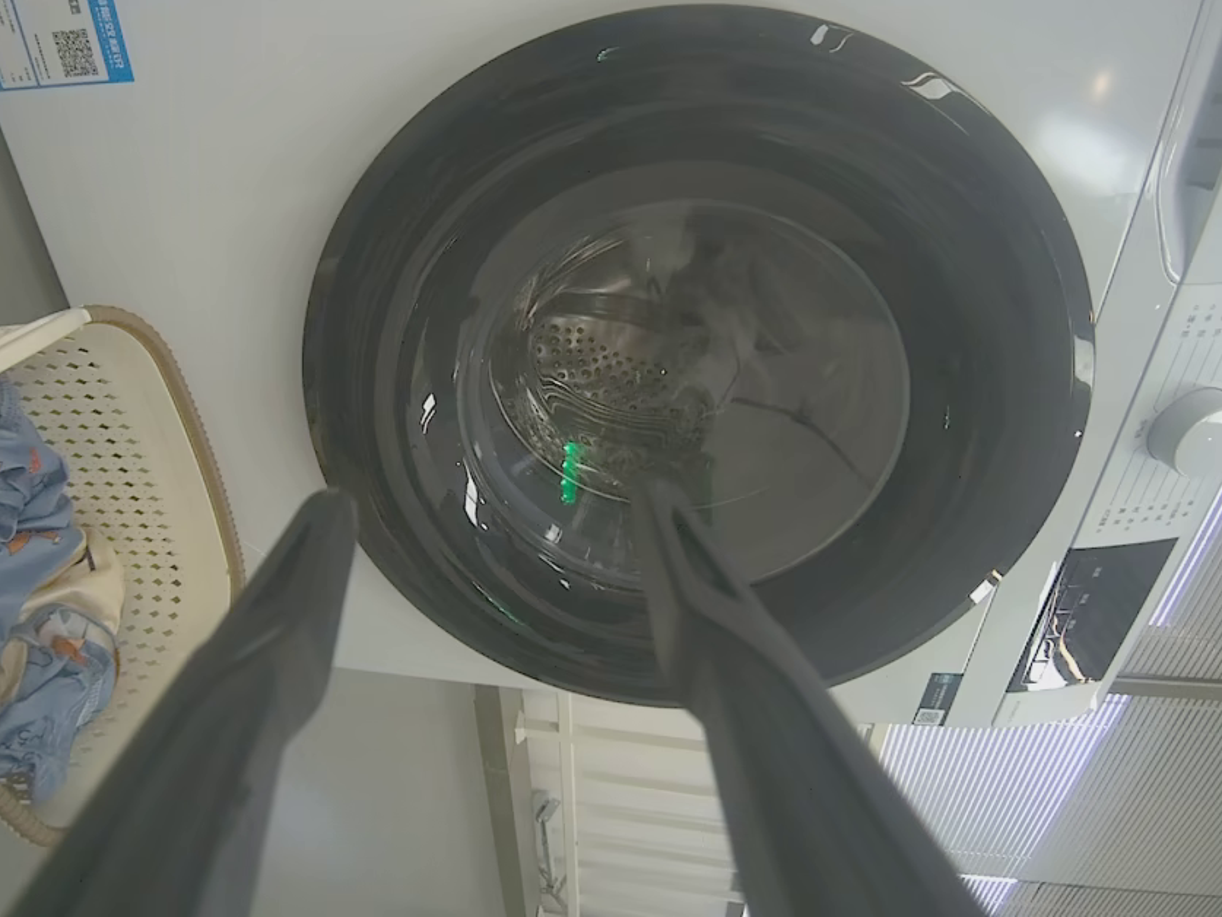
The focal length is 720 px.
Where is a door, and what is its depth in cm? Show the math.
Pixel: (396, 202)
Edge pixels: (306, 404), (1087, 300)
Apparent span = √((1087 - 306)² + (404 - 300)²) = 788 px
Actual span ≈ 46.4 cm
Depth = focal length · actual span / apparent span = 720 · 46.4 / 788 = 42.4 cm
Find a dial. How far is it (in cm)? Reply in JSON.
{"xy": [1193, 427], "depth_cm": 41.9}
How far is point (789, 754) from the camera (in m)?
0.06
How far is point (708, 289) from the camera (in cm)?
47.7
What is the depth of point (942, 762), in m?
2.04
